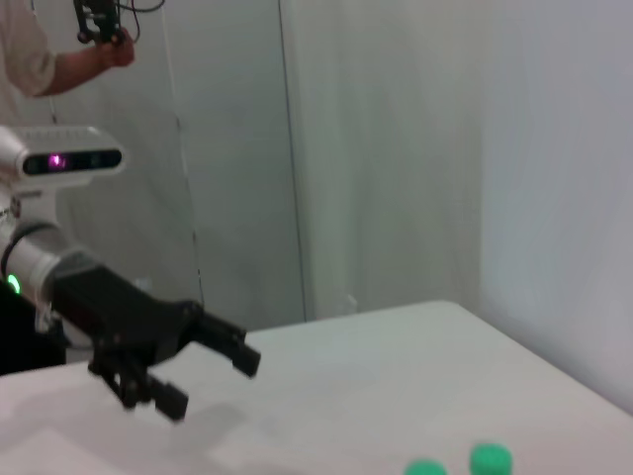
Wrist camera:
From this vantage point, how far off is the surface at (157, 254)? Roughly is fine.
Roughly 1966 millimeters.
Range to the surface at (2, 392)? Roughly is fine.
Roughly 679 millimeters.
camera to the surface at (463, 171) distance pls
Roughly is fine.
Roughly 866 millimeters.
